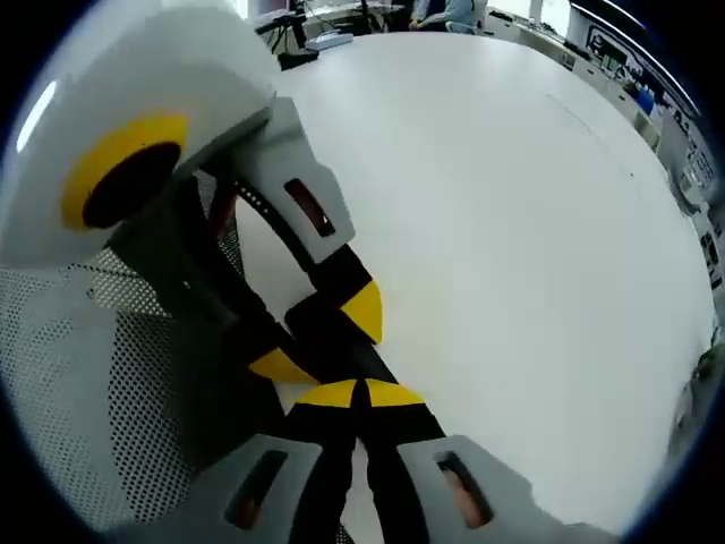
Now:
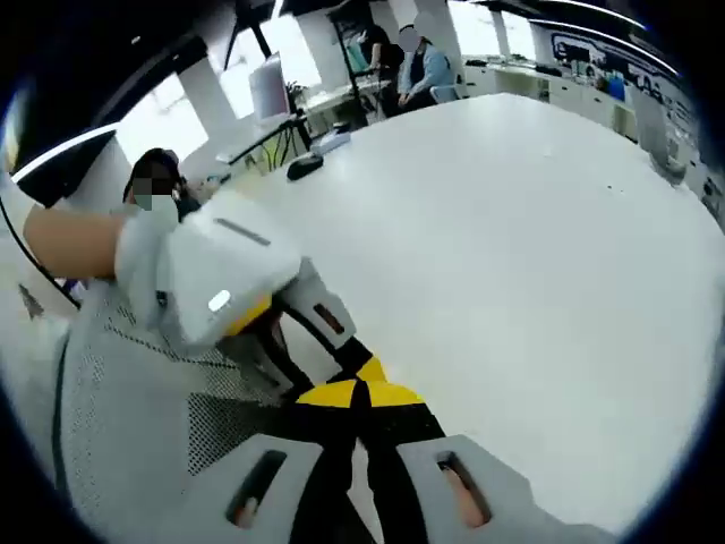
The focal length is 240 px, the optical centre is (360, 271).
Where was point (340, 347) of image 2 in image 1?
[322, 260]
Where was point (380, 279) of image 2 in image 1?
[374, 180]
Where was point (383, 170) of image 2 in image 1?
[388, 72]
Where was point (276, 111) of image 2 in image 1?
[274, 8]
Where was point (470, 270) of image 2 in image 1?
[489, 195]
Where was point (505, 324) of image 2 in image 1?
[525, 271]
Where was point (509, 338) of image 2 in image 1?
[527, 288]
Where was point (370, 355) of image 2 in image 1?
[369, 279]
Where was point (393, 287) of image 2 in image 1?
[391, 193]
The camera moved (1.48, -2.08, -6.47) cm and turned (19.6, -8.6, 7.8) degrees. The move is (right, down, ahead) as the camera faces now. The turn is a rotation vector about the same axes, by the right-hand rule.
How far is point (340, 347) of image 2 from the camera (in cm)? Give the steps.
Same point in image 1: (322, 260)
Lens distortion: small
Corrected for the turn = (322, 260) rotated by (-19.6, 8.6, -7.8) degrees = (362, 347)
Disparity in x = 362 − 340 = 22 px
Pixels from centre = 362 − 360 = 2 px
Depth = (focal length × move right − pixels from centre × move ahead) ÷ disparity = (240 × 1.48 − 2 × (-6.47)) ÷ 22 = (355.2 − (-12.94)) ÷ 22 = 368.14 ÷ 22 = 16.7 cm
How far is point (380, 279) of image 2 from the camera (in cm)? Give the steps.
Same point in image 1: (374, 180)
Lens distortion: small
Corrected for the turn = (374, 180) rotated by (-19.6, 8.6, -7.8) degrees = (402, 262)
Disparity in x = 402 − 380 = 22 px
Pixels from centre = 402 − 360 = 42 px
Depth = (focal length × move right − pixels from centre × move ahead) ÷ disparity = (240 × 1.48 − 42 × (-6.47)) ÷ 22 = (355.2 − (-271.74)) ÷ 22 = 626.94 ÷ 22 = 28.5 cm
